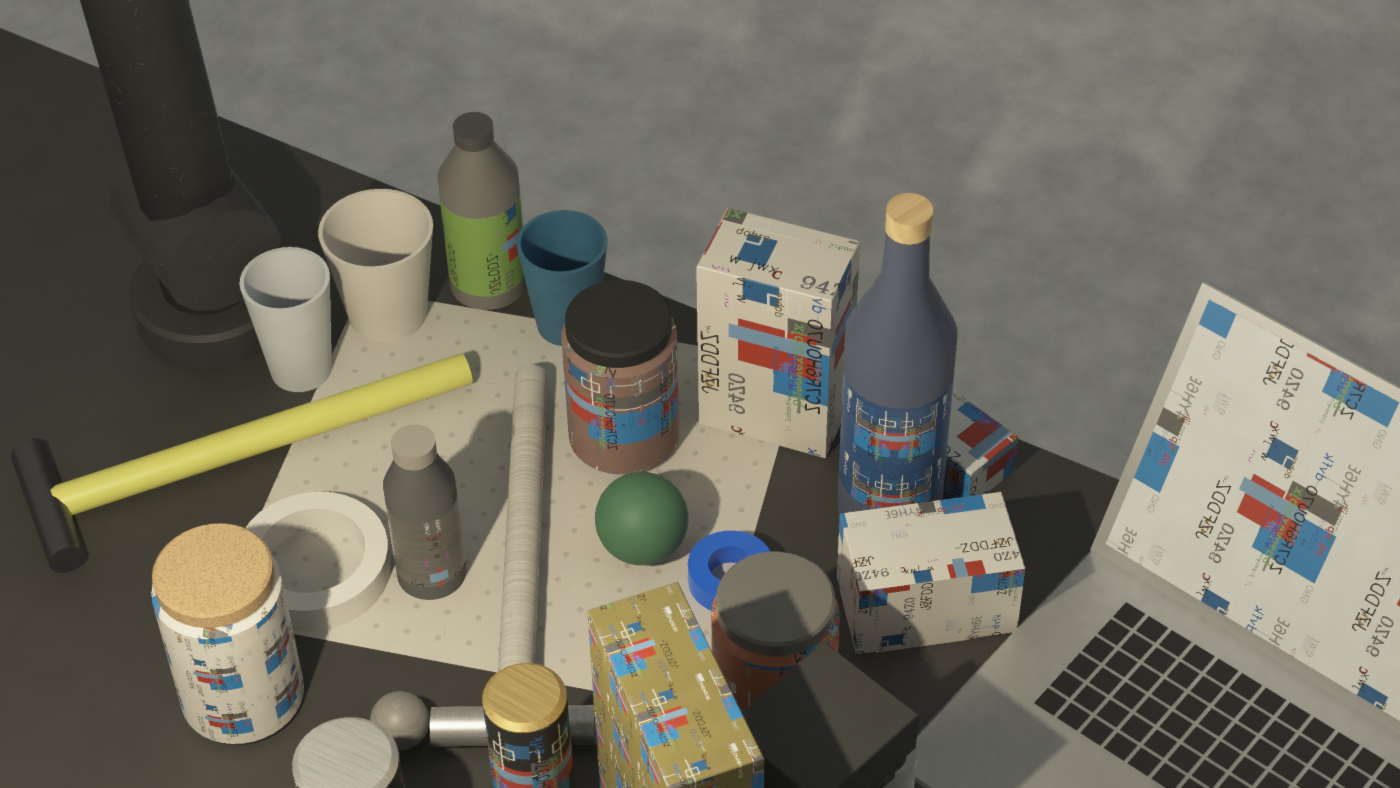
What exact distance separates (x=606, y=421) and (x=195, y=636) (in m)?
0.353

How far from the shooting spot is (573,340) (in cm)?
184.2

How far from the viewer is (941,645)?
1822 millimetres

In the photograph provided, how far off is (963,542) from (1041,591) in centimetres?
9.8

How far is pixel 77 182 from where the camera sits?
214.3 centimetres

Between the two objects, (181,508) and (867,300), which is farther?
(181,508)

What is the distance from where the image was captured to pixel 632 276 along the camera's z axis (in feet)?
10.839

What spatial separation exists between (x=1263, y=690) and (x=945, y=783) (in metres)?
0.232

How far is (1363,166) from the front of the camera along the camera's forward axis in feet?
11.232

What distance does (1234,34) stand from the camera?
11.816 feet

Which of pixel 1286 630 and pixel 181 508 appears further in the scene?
pixel 181 508

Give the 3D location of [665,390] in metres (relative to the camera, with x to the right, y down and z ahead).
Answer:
(-0.025, -0.003, 1.876)

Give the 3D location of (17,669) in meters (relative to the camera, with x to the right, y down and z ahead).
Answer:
(-0.475, 0.192, 1.817)

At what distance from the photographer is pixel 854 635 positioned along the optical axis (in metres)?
1.812

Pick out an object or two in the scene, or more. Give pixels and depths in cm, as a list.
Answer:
- bottle [481, 216]: 196.6 cm
- cup [380, 242]: 202.8 cm

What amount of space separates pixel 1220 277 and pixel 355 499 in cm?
168.8

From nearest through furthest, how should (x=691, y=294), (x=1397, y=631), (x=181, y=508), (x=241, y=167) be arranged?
(x=1397, y=631), (x=181, y=508), (x=241, y=167), (x=691, y=294)

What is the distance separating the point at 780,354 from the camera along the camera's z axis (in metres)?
1.870
